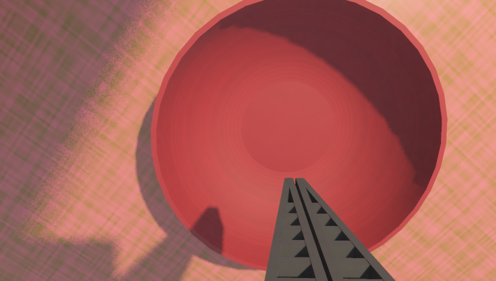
Robot self-check: advance 5 cm in gripper direction; still short of the bowl at 298,119? Return a boolean. -> true
Please report the distance between the fingertips and the spot at 287,64. -> The gap is 11.5 cm.
Give the lateral move that would center the gripper on the bowl at 298,119. -> From here, 1.6 cm to the right.
how far the spot at 458,236 from gripper fingers -> Around 20.8 cm, I'd say.
What left/right and up/down correction puts the spot at 75,44 dead ahead of the jaws? -> It needs 13.7 cm to the left and 5.7 cm up.
Give me the range from the camera to the spot at 75,44. -> About 21.4 cm.
